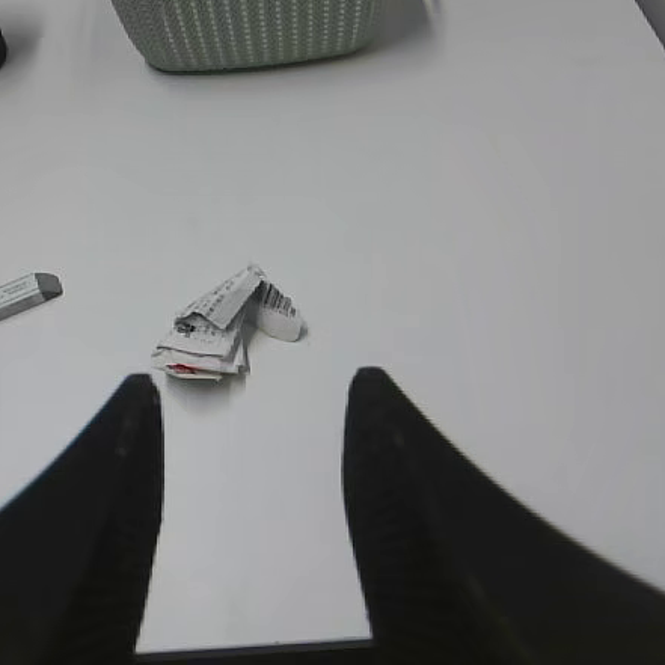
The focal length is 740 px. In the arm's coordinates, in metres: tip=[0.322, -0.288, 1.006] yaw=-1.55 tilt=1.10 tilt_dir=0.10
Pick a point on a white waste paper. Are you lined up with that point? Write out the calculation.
White waste paper: pixel (204, 347)
Where the gripper would land if lowered vertically: below the picture
Offset right in the picture ≈ -0.051 m
Offset up in the picture ≈ 0.141 m
Picture right, in the arm's axes = (cos(yaw), sin(yaw)) = (cos(-1.55), sin(-1.55)) = (0.021, -1.000)
Picture up, in the arm's axes = (-sin(yaw), cos(yaw)) = (1.000, 0.021)
Move = offset right × picture right + offset up × picture up = -0.051 × (0.021, -1.000) + 0.141 × (1.000, 0.021) = (0.140, 0.054) m
New position = tip + move = (0.322, -0.288) + (0.140, 0.054) = (0.462, -0.234) m
Distance to move = √(0.140² + 0.054²) = 0.150 m
Lined up (within 0.02 m)? 0.150 ≥ 0.02, so no
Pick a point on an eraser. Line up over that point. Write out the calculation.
Eraser: pixel (29, 291)
Where the gripper would land if lowered vertically: below the picture
Offset right in the picture ≈ -0.145 m
Offset up in the picture ≈ 0.183 m
Picture right, in the arm's axes = (cos(yaw), sin(yaw)) = (cos(-1.55), sin(-1.55)) = (0.021, -1.000)
Picture up, in the arm's axes = (-sin(yaw), cos(yaw)) = (1.000, 0.021)
Move = offset right × picture right + offset up × picture up = -0.145 × (0.021, -1.000) + 0.183 × (1.000, 0.021) = (0.180, 0.149) m
New position = tip + move = (0.322, -0.288) + (0.180, 0.149) = (0.502, -0.139) m
Distance to move = √(0.180² + 0.149²) = 0.234 m
Lined up already (within 0.02 m)? 0.234 ≥ 0.02, so no
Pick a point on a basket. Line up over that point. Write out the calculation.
Basket: pixel (201, 5)
Where the gripper would land if lowered vertically: below the picture
Offset right in the picture ≈ -0.050 m
Offset up in the picture ≈ 0.357 m
Picture right, in the arm's axes = (cos(yaw), sin(yaw)) = (cos(-1.55), sin(-1.55)) = (0.021, -1.000)
Picture up, in the arm's axes = (-sin(yaw), cos(yaw)) = (1.000, 0.021)
Move = offset right × picture right + offset up × picture up = -0.050 × (0.021, -1.000) + 0.357 × (1.000, 0.021) = (0.356, 0.057) m
New position = tip + move = (0.322, -0.288) + (0.356, 0.057) = (0.678, -0.231) m
Distance to move = √(0.356² + 0.057²) = 0.361 m
Lined up already (within 0.02 m)? 0.361 ≥ 0.02, so no
